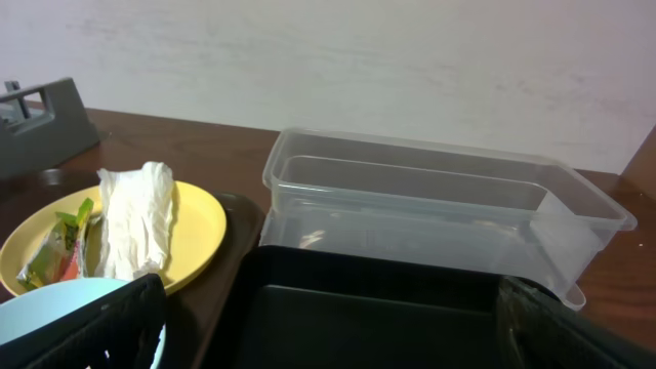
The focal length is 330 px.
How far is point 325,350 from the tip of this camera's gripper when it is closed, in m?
0.19

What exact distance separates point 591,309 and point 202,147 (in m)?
0.54

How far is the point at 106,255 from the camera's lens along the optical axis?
0.996 ft

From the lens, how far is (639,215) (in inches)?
19.73

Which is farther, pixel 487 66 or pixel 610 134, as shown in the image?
pixel 610 134

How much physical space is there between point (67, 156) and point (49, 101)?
0.07m

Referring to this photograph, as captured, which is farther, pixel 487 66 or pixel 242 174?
pixel 487 66

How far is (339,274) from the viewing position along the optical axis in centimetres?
30.0

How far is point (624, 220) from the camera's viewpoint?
270 mm

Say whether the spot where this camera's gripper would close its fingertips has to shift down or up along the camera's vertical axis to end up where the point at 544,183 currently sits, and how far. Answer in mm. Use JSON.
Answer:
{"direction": "up", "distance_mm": 34}

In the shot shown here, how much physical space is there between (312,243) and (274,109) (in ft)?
1.16

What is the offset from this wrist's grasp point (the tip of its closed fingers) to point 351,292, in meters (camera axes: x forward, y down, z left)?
(0.212, 0.066, -0.024)

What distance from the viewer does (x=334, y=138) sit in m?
0.37

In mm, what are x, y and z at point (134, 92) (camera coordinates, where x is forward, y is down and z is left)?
(597, -163, 344)

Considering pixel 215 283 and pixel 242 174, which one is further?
pixel 242 174

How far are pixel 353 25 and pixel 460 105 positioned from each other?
230 mm

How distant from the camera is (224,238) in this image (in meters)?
0.35

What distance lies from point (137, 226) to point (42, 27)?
0.48 meters

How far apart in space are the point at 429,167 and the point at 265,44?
340mm

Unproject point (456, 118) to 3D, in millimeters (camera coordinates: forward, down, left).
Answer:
(590, -115, -234)

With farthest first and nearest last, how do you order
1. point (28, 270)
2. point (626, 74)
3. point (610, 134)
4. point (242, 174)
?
1. point (610, 134)
2. point (626, 74)
3. point (242, 174)
4. point (28, 270)

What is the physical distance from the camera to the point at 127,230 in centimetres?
31.6

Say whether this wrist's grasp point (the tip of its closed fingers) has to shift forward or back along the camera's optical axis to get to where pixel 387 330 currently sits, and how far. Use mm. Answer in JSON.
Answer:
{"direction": "forward", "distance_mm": 184}

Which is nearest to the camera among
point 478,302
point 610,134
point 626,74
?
point 478,302

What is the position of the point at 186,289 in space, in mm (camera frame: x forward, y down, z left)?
(291, 94, 122)

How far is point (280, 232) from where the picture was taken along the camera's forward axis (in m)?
0.30

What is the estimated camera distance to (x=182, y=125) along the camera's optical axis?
59.6 centimetres
